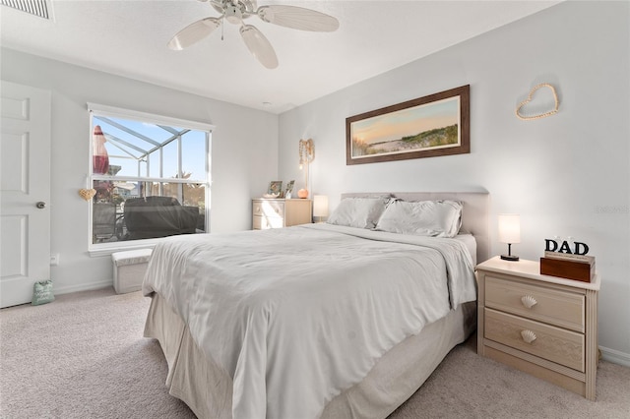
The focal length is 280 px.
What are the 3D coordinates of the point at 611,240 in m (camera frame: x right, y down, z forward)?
(2.06, 0.22, 1.92)

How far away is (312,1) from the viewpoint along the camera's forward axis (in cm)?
216

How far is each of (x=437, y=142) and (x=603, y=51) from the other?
1.25 m

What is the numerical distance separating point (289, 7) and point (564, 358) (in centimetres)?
263

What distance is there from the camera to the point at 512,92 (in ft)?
7.75

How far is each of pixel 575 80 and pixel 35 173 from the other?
16.2 ft

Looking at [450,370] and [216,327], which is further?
[450,370]

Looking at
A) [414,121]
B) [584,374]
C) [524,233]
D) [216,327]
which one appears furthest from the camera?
[414,121]

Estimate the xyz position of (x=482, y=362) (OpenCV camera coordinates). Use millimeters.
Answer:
(1128, 1029, 1863)

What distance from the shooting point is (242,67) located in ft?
10.5

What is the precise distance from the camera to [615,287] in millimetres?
1924

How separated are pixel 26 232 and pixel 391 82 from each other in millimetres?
4236

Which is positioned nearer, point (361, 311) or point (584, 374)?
point (361, 311)

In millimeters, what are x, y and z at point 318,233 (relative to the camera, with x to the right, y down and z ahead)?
(31, 219, 2514)

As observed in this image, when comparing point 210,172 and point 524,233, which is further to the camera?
point 210,172

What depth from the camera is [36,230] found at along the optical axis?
288cm

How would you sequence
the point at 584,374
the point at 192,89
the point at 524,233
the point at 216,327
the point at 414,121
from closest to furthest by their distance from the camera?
the point at 216,327 → the point at 584,374 → the point at 524,233 → the point at 414,121 → the point at 192,89

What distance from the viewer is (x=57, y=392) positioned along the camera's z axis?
61.4 inches

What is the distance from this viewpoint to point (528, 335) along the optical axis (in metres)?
1.73

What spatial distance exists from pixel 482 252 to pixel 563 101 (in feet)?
4.32

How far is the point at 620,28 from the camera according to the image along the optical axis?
1.89 meters

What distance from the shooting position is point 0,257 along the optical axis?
106 inches

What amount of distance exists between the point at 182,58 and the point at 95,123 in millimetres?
1400
